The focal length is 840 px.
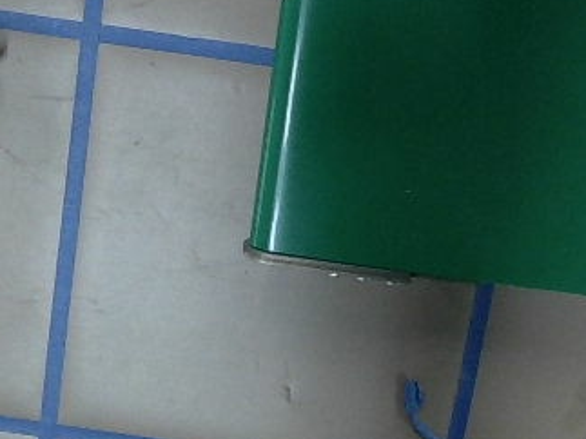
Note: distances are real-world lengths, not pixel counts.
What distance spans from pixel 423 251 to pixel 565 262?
0.222ft

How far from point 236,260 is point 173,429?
0.368 ft

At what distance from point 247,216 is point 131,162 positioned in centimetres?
7.2

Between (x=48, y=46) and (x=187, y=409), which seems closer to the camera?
(x=48, y=46)

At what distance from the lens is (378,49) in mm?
380

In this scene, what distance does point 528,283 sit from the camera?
1.346ft

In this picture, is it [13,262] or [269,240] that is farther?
[13,262]

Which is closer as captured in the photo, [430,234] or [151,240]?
[430,234]

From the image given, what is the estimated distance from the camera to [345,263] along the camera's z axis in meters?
0.409

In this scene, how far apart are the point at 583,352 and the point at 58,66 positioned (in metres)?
0.341

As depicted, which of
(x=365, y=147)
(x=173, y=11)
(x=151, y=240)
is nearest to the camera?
(x=365, y=147)

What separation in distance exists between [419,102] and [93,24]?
7.26 inches

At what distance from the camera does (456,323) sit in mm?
495

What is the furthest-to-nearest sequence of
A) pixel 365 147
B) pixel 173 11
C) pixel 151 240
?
1. pixel 151 240
2. pixel 173 11
3. pixel 365 147

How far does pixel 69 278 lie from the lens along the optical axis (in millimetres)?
485

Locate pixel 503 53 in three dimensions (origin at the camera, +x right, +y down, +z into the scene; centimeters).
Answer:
(9.6, -7.6, 38.1)

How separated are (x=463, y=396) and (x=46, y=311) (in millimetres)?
249

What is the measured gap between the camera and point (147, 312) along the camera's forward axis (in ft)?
1.612

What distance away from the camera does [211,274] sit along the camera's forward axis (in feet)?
1.593

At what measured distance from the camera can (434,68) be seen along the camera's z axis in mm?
383

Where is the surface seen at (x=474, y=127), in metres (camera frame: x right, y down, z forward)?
(0.084, -0.043, 0.390)

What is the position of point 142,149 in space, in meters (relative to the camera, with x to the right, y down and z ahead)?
(-0.084, -0.039, 0.465)

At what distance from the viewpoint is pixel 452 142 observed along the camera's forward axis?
0.392 meters
